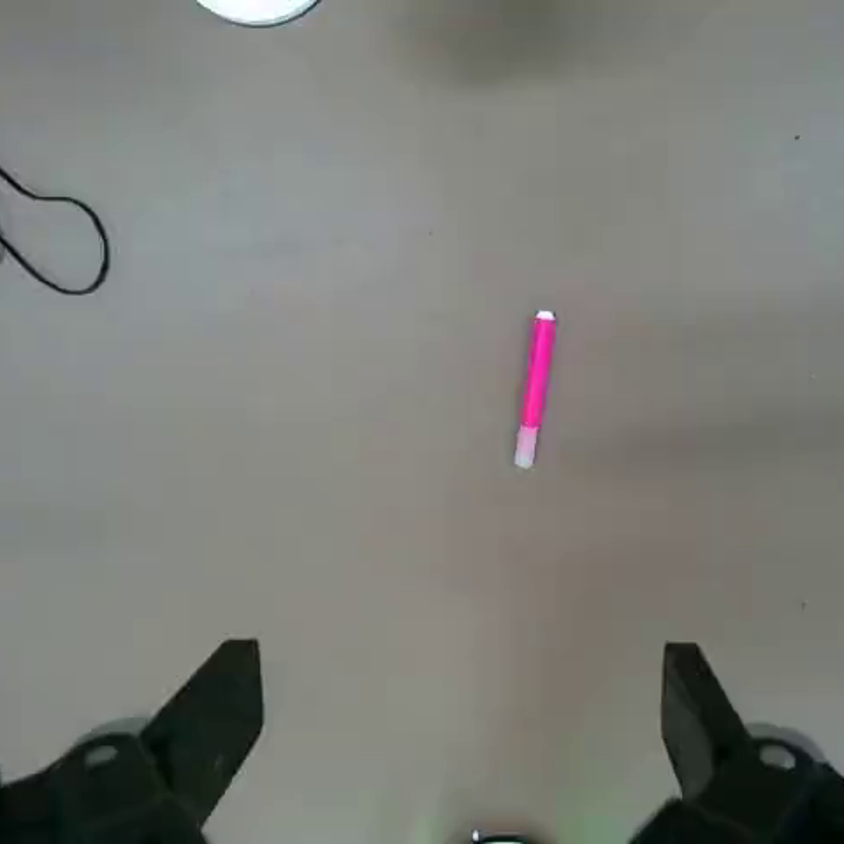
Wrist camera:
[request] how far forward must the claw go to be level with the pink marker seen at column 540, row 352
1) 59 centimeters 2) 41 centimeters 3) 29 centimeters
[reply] 2
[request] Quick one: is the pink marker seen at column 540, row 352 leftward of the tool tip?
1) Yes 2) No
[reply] 2
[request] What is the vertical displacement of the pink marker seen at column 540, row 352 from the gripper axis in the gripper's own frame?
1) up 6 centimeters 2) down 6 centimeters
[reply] 1
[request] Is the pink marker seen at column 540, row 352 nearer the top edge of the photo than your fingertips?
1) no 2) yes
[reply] 2
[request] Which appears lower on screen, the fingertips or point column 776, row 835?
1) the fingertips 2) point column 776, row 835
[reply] 2
